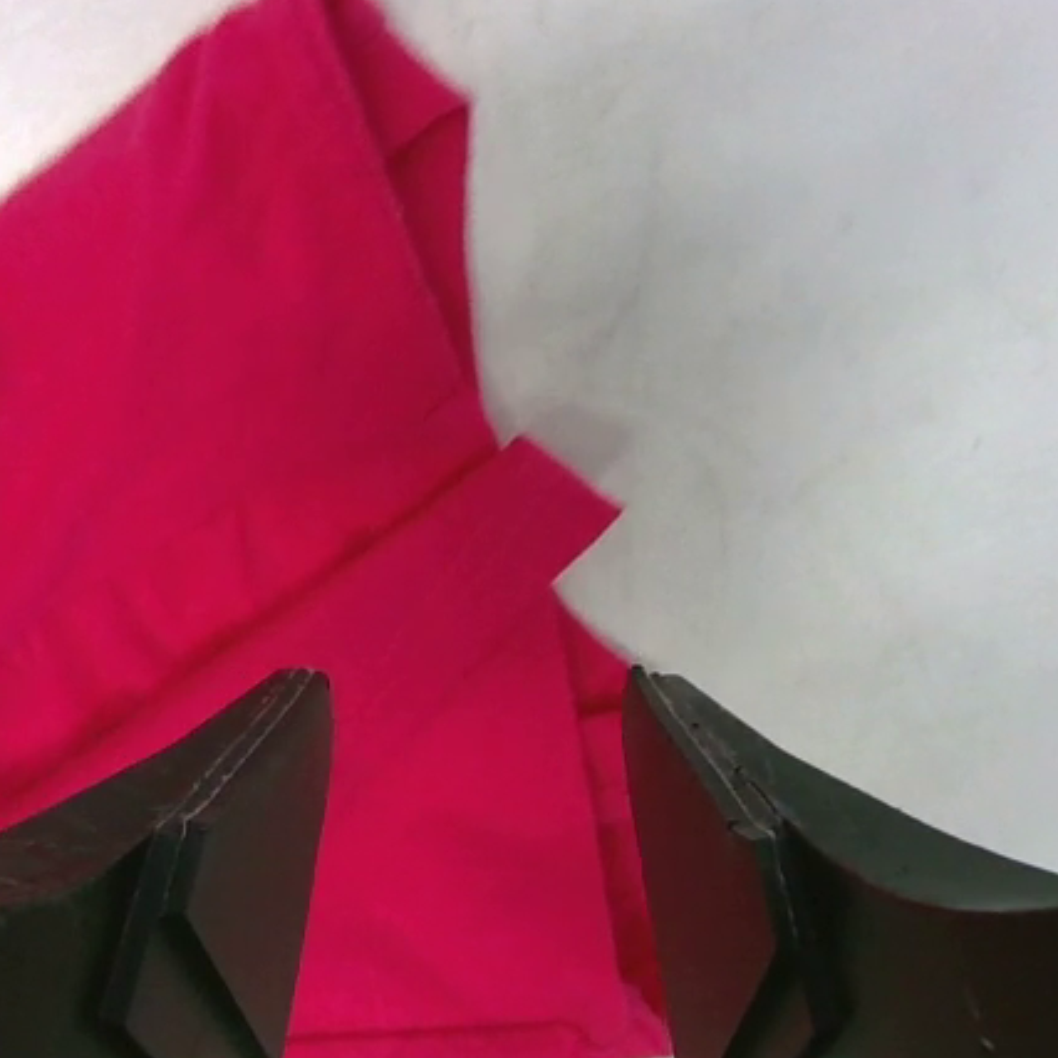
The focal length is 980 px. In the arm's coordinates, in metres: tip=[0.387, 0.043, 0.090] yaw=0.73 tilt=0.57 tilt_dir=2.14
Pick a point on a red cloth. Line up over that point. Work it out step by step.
Red cloth: pixel (63, 467)
Going straight down, the gripper lands at: (429, 533)
Error right in the image ≈ -0.080 m
Error up in the image ≈ 0.018 m
Image right, in the arm's axes = (cos(yaw), sin(yaw)) = (cos(0.73), sin(0.73)) = (0.745, 0.667)
Image up, in the arm's axes = (-sin(yaw), cos(yaw)) = (-0.667, 0.745)
Move = error right × image right + error up × image up = -0.080 × (0.745, 0.667) + 0.018 × (-0.667, 0.745) = (-0.072, -0.040) m
New position = tip + move = (0.387, 0.043) + (-0.072, -0.040) = (0.315, 0.003) m
Length of the move = √((-0.072)² + (-0.040)²) = 0.082 m
Lined up already (within 0.02 m)? 0.082 ≥ 0.02, so no
